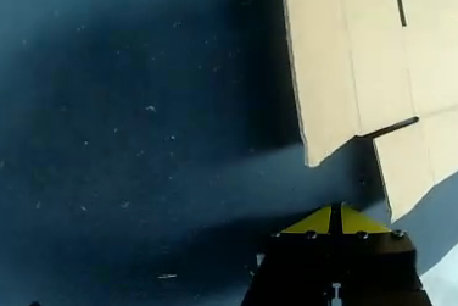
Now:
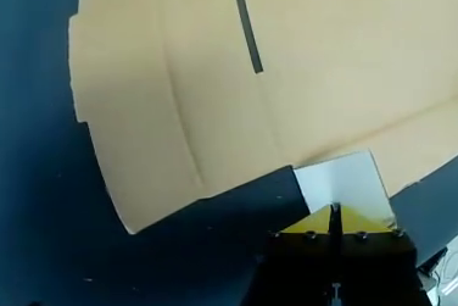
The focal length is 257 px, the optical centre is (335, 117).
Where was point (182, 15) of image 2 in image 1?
out of view
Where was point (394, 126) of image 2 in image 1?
out of view
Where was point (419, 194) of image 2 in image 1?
out of view
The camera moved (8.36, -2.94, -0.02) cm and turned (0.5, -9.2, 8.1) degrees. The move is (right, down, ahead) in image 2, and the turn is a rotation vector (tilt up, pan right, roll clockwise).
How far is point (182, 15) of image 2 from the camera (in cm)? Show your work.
In image 1: out of view, so can't triangulate
Depth by eye ≈ 10.1 cm
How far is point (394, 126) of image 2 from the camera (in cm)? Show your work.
In image 1: out of view, so can't triangulate
Depth by eye ≈ 14.7 cm
